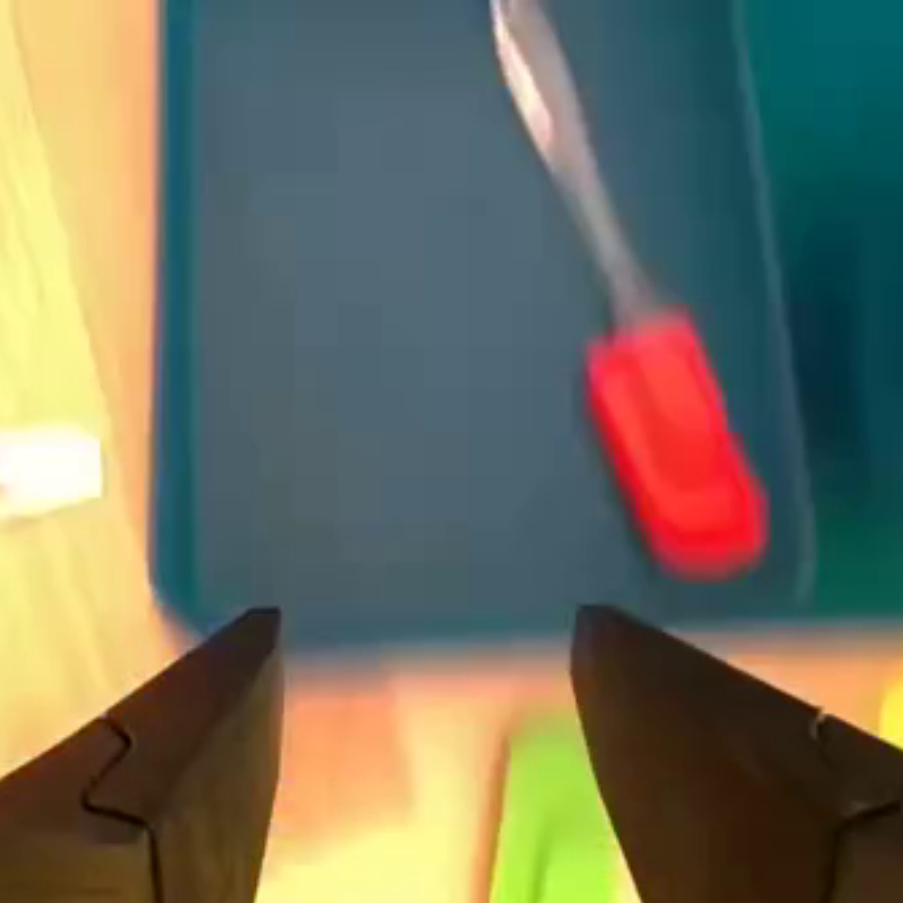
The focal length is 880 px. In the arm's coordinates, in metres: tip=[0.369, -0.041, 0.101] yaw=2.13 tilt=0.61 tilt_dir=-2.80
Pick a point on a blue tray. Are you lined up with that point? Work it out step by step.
Blue tray: pixel (387, 498)
Going straight down, the gripper lands at: (319, 669)
Error right in the picture ≈ 0.017 m
Error up in the picture ≈ 0.042 m
Picture right, in the arm's axes = (cos(yaw), sin(yaw)) = (cos(2.13), sin(2.13)) = (-0.531, 0.848)
Picture up, in the arm's axes = (-sin(yaw), cos(yaw)) = (-0.848, -0.531)
Move = error right × picture right + error up × picture up = 0.017 × (-0.531, 0.848) + 0.042 × (-0.848, -0.531) = (-0.045, -0.008) m
Target = tip + move = (0.369, -0.041) + (-0.045, -0.008) = (0.324, -0.049) m
Length of the move = √((-0.045)² + (-0.008)²) = 0.046 m
Lined up (within 0.02 m)? 0.046 ≥ 0.02, so no
